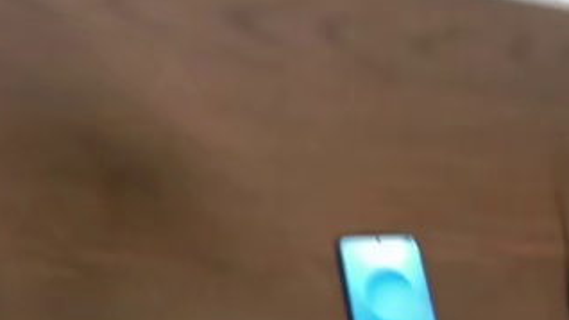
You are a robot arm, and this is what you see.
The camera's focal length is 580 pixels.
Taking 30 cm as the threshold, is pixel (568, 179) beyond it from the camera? yes
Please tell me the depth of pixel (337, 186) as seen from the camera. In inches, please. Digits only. 19.8
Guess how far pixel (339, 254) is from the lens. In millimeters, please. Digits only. 467
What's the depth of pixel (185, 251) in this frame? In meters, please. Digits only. 0.433
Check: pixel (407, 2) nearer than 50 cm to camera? no
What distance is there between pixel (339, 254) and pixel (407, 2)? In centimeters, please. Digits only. 32.5
